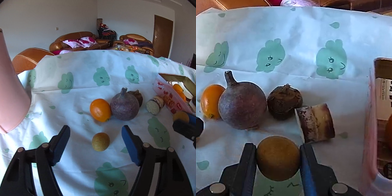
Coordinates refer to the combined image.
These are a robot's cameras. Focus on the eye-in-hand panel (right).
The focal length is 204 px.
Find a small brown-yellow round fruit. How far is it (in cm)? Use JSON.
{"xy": [278, 158], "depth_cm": 10.8}
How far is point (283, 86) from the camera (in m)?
0.219
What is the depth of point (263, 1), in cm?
113.6
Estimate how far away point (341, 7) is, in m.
1.949
